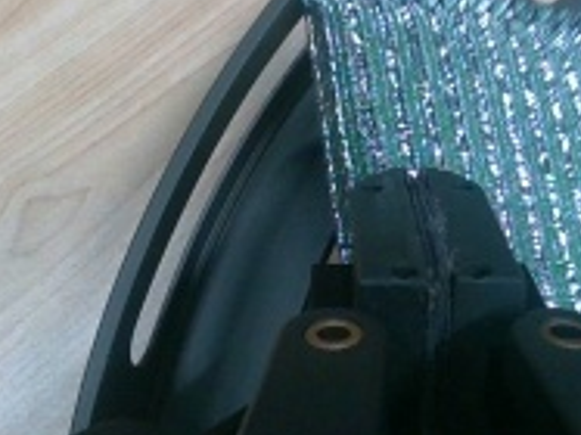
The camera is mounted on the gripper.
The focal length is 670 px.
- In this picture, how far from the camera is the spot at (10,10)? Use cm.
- Roughly 17.6cm
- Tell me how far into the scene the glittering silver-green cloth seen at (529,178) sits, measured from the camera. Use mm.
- Roughly 123mm
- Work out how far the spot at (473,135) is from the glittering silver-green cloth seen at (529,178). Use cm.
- Roughly 1.3cm
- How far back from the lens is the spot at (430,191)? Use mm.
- Roughly 103mm
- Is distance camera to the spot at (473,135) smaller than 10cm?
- No
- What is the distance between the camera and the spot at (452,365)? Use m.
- Roughly 0.082m
